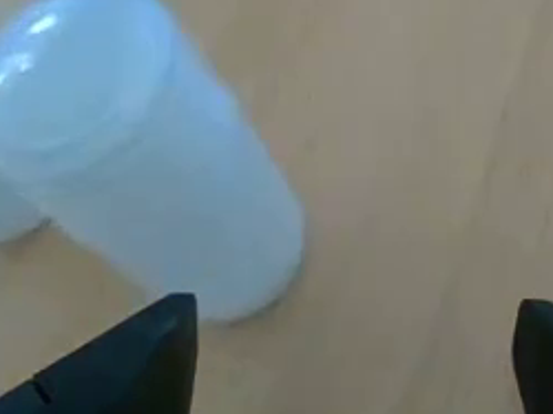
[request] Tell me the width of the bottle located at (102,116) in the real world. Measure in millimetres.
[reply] 33 mm.
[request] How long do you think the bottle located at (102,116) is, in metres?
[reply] 0.067 m.
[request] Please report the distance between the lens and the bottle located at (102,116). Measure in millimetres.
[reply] 93 mm.
